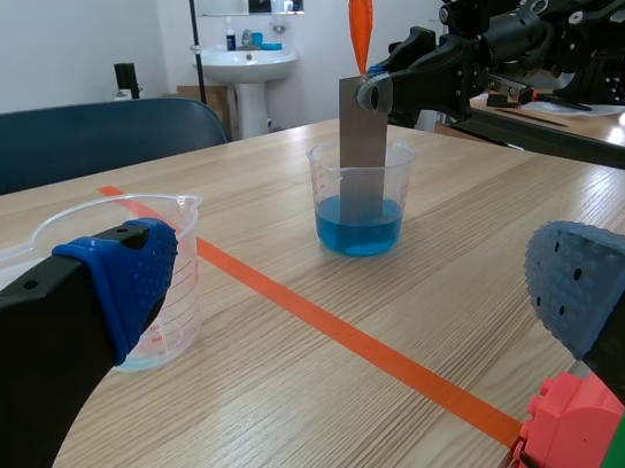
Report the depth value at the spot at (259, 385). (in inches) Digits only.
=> 10.1
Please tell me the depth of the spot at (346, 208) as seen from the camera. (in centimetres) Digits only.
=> 37.5
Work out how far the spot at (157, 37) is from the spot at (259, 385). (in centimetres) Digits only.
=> 223.6
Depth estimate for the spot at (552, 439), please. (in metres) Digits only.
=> 0.197
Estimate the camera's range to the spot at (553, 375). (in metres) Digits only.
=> 0.263
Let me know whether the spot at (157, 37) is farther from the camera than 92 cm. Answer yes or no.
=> yes
